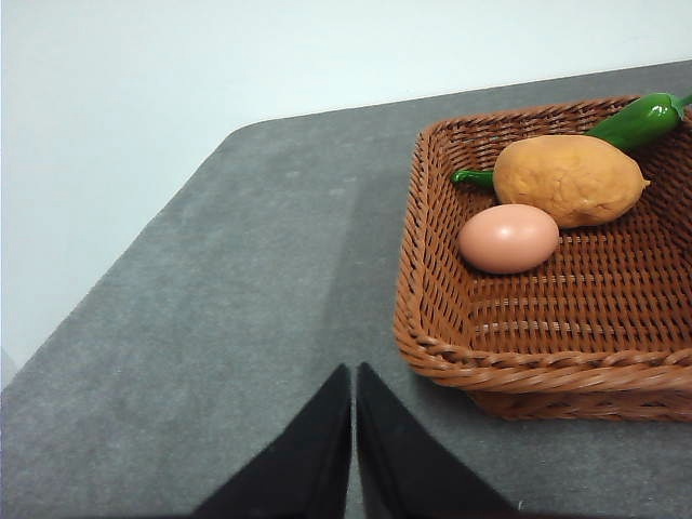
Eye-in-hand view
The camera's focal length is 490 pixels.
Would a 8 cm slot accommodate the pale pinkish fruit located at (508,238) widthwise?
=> Yep.
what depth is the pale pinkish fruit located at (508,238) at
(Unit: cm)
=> 29.2 cm.
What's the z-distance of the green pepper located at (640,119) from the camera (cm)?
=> 34.3 cm.
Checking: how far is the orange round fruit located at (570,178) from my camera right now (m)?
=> 0.307 m.
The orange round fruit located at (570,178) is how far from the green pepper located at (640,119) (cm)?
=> 8.7 cm.
